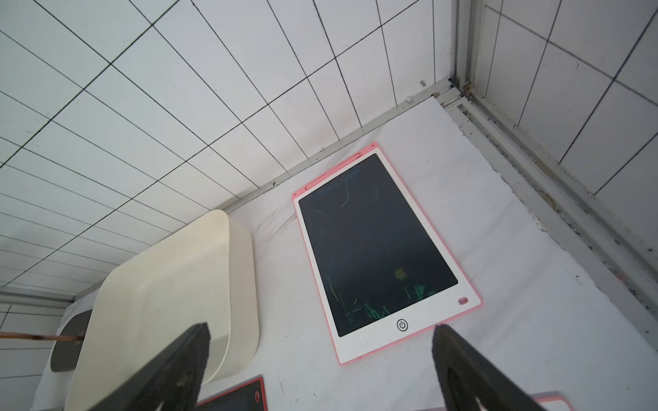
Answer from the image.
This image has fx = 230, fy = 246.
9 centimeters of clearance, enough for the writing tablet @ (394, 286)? No
